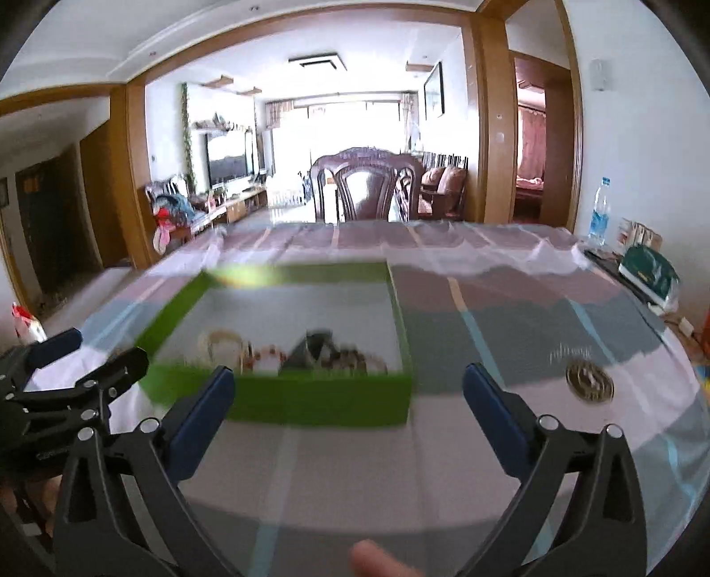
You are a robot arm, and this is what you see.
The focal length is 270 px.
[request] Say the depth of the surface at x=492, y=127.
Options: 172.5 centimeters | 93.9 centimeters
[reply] 172.5 centimeters
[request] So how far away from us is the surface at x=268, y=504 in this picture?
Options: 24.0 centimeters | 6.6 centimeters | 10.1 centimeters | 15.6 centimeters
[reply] 15.6 centimeters
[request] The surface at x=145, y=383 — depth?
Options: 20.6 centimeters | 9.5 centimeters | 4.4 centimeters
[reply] 20.6 centimeters
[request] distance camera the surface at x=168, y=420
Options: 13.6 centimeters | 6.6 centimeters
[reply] 6.6 centimeters
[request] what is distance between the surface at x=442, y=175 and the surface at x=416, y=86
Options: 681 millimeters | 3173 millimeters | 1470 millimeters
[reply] 3173 millimeters
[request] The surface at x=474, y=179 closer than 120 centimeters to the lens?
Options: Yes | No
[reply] No
